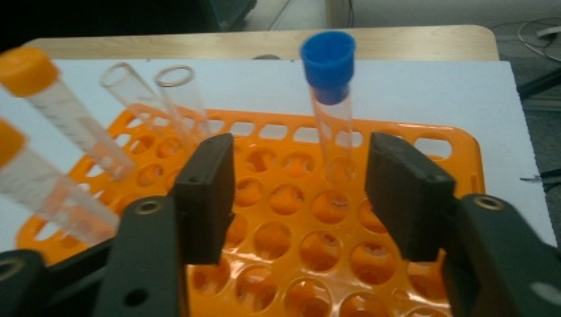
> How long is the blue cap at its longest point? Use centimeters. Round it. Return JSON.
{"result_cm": 2}
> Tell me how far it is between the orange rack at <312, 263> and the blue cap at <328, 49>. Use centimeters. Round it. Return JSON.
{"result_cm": 9}
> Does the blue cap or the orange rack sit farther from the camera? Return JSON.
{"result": "orange rack"}
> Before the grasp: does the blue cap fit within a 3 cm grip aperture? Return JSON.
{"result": true}
